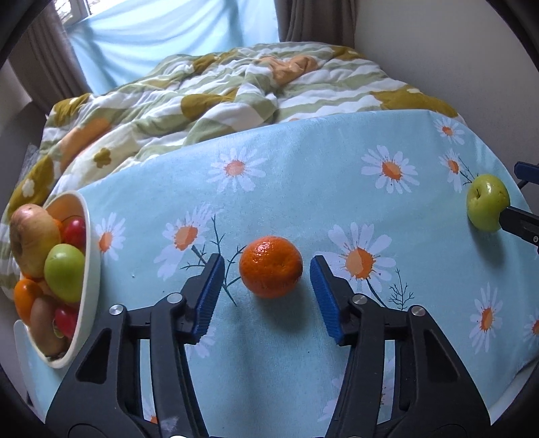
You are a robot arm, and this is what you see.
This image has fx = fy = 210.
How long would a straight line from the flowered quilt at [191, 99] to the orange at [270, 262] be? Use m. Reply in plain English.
The distance from the flowered quilt at [191, 99] to the orange at [270, 262] is 0.577 m.
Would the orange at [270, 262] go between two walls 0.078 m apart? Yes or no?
Yes.
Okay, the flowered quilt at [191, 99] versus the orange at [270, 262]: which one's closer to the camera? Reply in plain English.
Depth-wise, of the flowered quilt at [191, 99] and the orange at [270, 262], the nearer is the orange.
